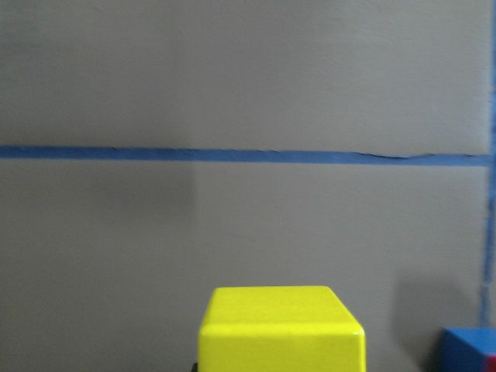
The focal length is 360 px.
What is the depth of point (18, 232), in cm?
26.8
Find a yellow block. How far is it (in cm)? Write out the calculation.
Position in the image: (257, 328)
Endpoints: (200, 328), (362, 328)
Span in pixels = 362 - 200 = 162 px
Actual span ≈ 4.9 cm
Distance = focal length · actual span / span in pixels = 360 · 4.9 / 162 = 10.9 cm
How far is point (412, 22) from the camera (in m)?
0.291
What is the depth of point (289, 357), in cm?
10.4
